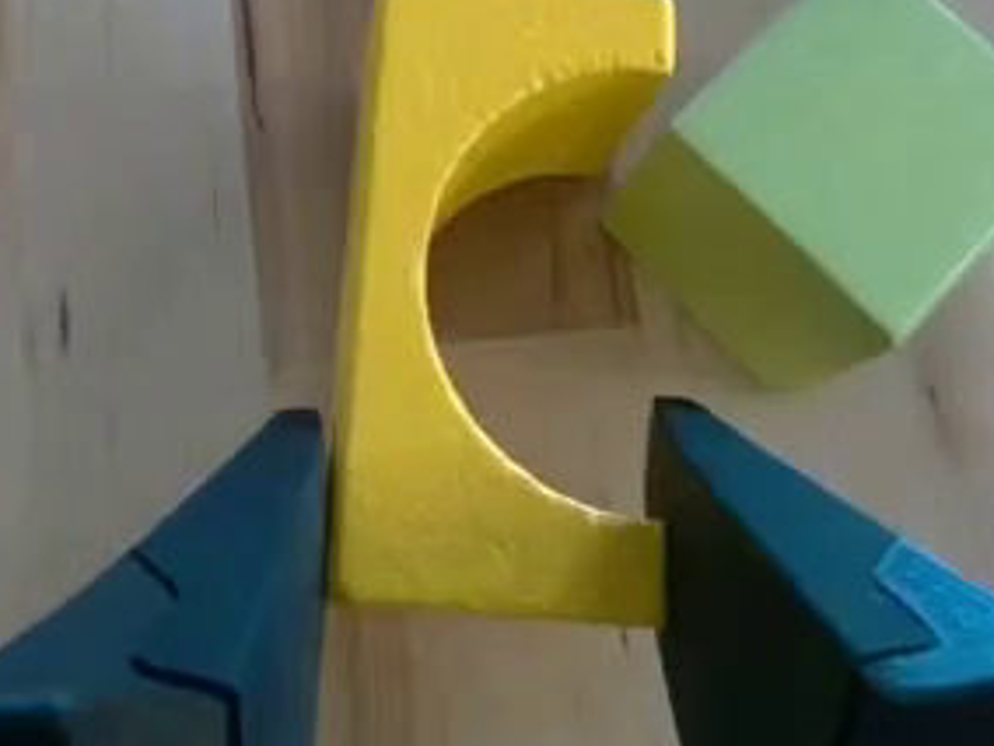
Query: Would the green cube at column 848, row 166 go between two walls 0.01m apart? Answer yes or no.
Result: No.
Query: How far off is the green cube at column 848, row 166 from the yellow arch block at column 523, row 64? (Unit: metres) Digits only.
Result: 0.033
Query: Actual length of the green cube at column 848, row 166, please. (Unit: metres) Digits only.
Result: 0.041
Query: What's the depth to the green cube at column 848, row 166? (Unit: metres) Digits only.
Result: 0.109
